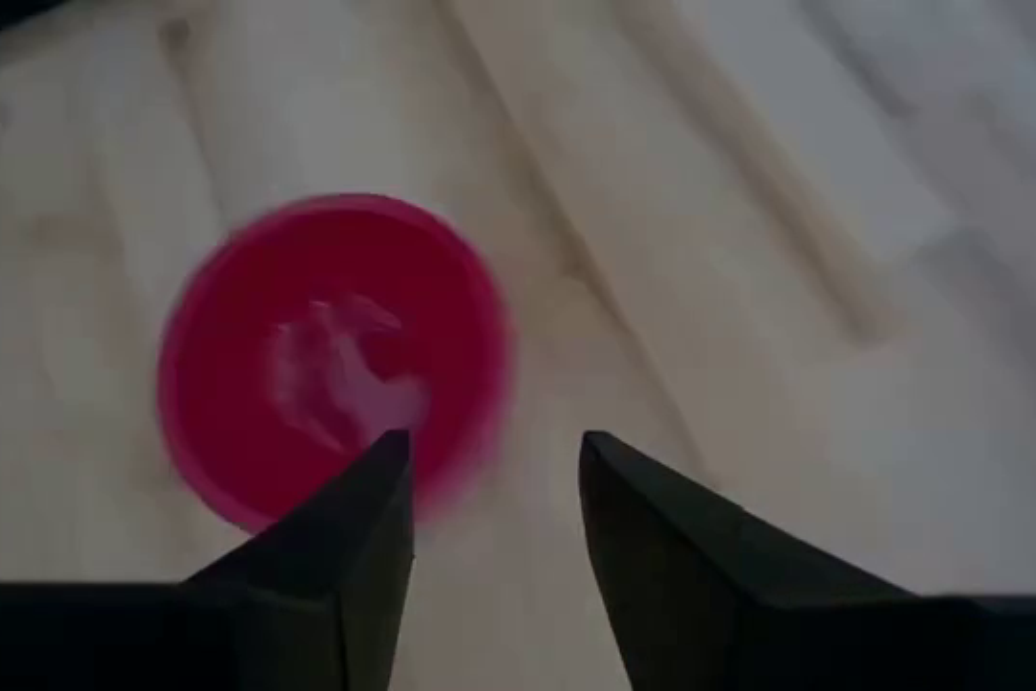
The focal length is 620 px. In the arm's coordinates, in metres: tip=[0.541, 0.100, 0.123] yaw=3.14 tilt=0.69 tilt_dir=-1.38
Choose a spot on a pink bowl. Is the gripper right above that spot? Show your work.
Pink bowl: pixel (330, 356)
Spot straight below the gripper: (518, 502)
Offset right in the picture: about -0.067 m
Offset up in the picture: about 0.053 m
Picture right, in the arm's axes = (cos(yaw), sin(yaw)) = (cos(3.14), sin(3.14)) = (-1.000, 0.002)
Picture up, in the arm's axes = (-sin(yaw), cos(yaw)) = (-0.002, -1.000)
Move = offset right * picture right + offset up * picture up = -0.067 * (-1.000, 0.002) + 0.053 * (-0.002, -1.000) = (0.067, -0.053) m
New position = tip + move = (0.541, 0.100) + (0.067, -0.053) = (0.608, 0.047) m
Distance to move = sqrt(0.067^2 + (-0.053)^2) = 0.085 m
Lined up (within 0.02 m)? 0.085 >= 0.02, so no
